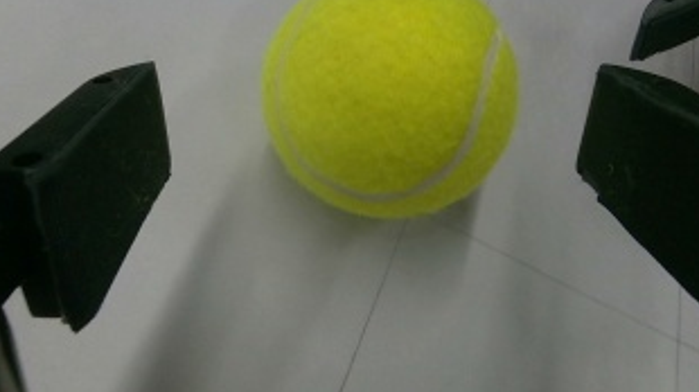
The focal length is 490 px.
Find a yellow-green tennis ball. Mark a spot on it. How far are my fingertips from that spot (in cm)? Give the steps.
Where the fingertips would meet: pixel (364, 109), depth ≈ 10.8 cm
Yellow-green tennis ball: pixel (391, 82), depth ≈ 10.3 cm
Ahead = object depth - fingertip depth = 10.3 - 10.8 = -0.5 cm
Right of the fingertips ≈ 0.5 cm
Down from the fingertips ≈ -0.6 cm
Total distance = √(ahead² + right² + down²) = √((-0.5)² + 0.5² + (-0.6)²) = 0.9 cm
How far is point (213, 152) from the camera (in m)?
0.15
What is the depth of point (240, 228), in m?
0.14
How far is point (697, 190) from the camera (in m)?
0.07
